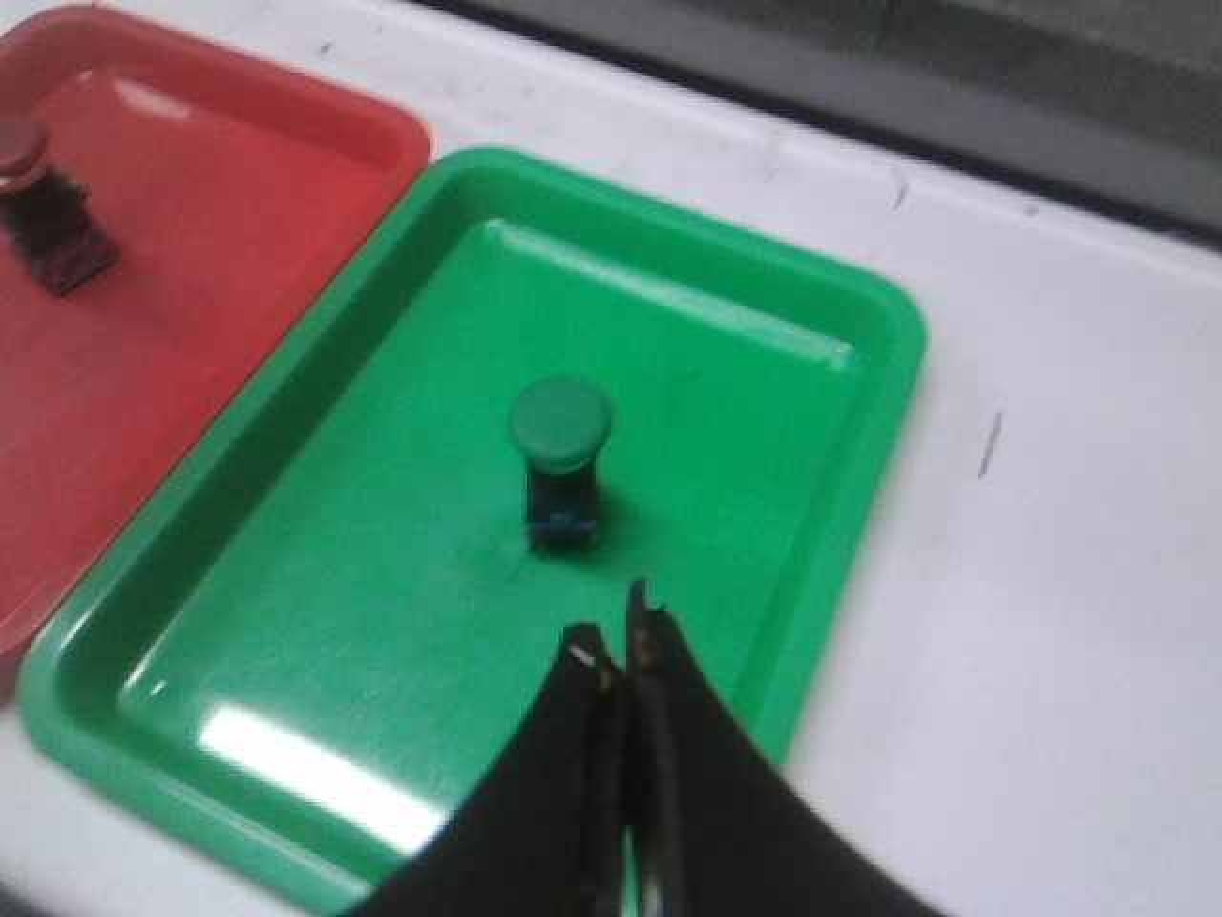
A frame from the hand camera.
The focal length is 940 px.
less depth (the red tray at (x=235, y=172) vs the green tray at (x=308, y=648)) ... green tray
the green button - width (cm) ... 3.7
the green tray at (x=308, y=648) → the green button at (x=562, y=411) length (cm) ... 13.7
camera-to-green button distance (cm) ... 33.9
